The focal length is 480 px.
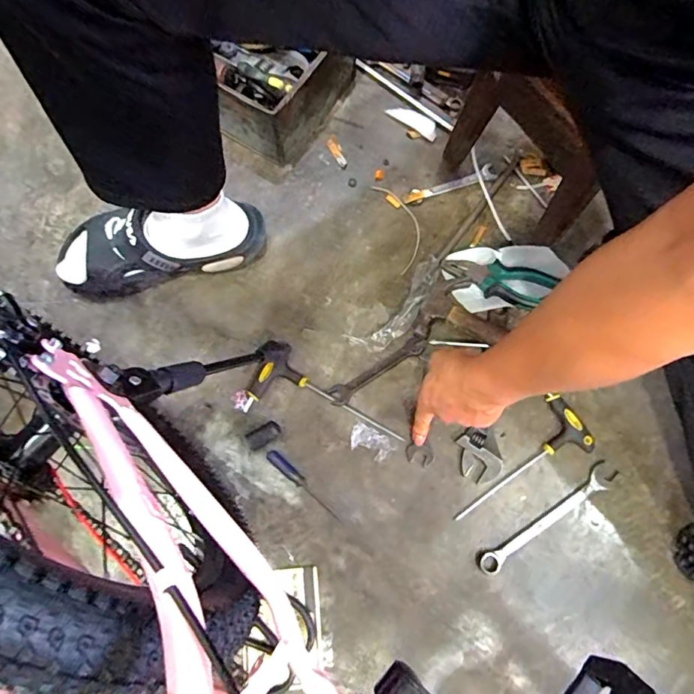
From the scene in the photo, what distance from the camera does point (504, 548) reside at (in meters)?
0.589

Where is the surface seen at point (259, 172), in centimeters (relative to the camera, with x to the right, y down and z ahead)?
(-13.3, -26.5, 72.4)

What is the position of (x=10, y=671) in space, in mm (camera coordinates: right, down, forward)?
(-141, 136, 200)

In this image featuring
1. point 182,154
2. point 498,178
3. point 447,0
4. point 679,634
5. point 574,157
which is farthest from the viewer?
point 498,178

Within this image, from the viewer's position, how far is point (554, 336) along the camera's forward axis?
13.34 inches

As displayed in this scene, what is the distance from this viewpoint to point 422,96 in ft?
2.476

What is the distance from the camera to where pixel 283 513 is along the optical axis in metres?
0.605

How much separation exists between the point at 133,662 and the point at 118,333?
0.492 meters

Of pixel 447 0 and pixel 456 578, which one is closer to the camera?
pixel 447 0

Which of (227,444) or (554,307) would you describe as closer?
(554,307)

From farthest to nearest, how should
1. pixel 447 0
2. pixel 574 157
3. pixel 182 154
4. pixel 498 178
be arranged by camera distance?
pixel 498 178
pixel 574 157
pixel 182 154
pixel 447 0

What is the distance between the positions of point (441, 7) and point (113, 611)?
415mm

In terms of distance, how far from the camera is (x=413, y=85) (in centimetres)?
73.8

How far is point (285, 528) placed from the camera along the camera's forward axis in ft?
1.967

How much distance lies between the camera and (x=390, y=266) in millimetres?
684

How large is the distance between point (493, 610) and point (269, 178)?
0.658 m

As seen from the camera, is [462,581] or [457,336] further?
[457,336]

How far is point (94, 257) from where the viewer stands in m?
0.604

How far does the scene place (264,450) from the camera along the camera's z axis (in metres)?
0.609

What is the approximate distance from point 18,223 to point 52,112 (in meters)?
0.358

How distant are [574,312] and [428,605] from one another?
1.400 feet

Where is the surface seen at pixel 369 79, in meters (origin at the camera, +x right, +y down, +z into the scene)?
(0.035, -0.426, 0.759)

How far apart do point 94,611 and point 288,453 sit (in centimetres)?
39.4
